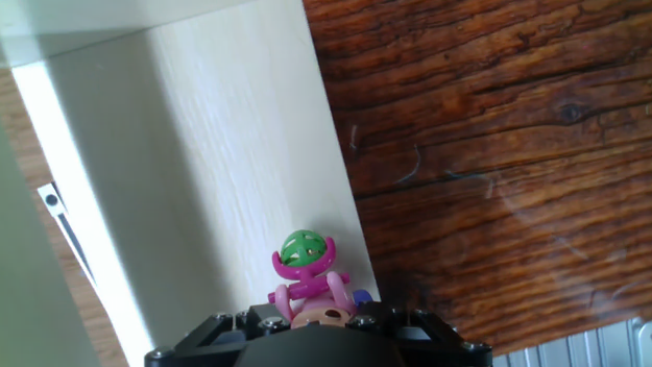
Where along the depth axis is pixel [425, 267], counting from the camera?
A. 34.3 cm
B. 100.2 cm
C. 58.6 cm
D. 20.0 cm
C.
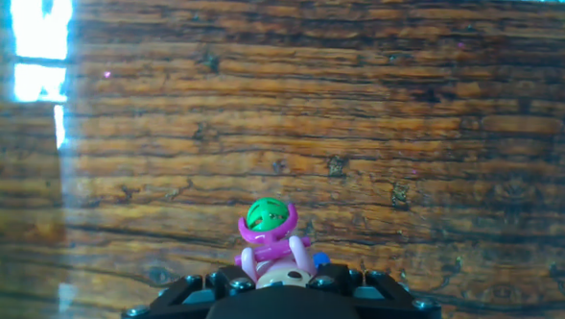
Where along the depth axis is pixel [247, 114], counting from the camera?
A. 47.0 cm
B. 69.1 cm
A.
